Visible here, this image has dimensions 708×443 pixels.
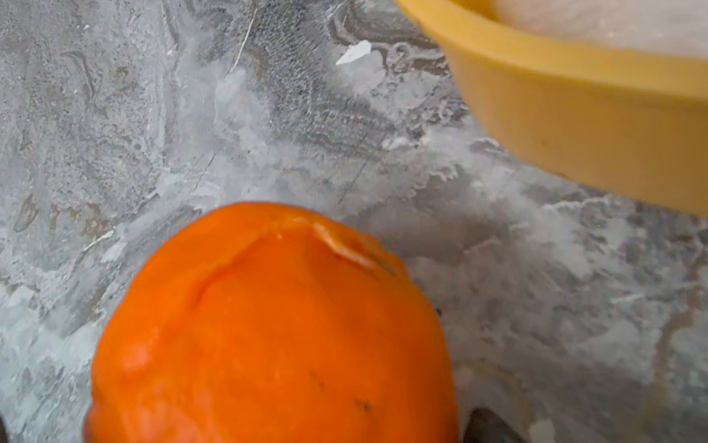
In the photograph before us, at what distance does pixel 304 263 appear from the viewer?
92 millimetres

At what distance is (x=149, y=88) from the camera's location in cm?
20.8

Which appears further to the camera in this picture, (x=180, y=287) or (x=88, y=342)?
(x=88, y=342)

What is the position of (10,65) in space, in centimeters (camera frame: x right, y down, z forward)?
(-20.0, -8.4, 25.6)

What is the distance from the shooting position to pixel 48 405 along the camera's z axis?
0.17 metres

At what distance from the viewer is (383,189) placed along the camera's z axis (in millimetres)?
158

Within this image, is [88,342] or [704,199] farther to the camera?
[88,342]

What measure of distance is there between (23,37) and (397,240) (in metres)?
0.26

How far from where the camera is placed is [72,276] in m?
0.18

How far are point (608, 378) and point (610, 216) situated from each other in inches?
1.35

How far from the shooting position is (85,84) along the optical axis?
22.5 centimetres

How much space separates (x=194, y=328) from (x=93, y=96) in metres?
0.18

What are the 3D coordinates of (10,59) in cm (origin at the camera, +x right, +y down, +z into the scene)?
(-20.3, -8.8, 25.9)

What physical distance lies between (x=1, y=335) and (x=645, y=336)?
8.15 inches

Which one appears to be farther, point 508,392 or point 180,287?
point 508,392

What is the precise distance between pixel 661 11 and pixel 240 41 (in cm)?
14.2

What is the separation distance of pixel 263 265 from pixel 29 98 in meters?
0.22

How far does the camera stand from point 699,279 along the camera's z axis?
0.422 feet

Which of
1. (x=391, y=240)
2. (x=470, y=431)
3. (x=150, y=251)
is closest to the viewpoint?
(x=470, y=431)

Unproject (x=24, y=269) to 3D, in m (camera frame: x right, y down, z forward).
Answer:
(-0.137, 0.020, 0.193)

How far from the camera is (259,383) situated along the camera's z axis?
0.271 ft

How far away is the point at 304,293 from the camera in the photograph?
8.9cm

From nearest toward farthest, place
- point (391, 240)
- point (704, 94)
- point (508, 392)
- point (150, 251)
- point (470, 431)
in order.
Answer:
point (704, 94) < point (470, 431) < point (508, 392) < point (391, 240) < point (150, 251)
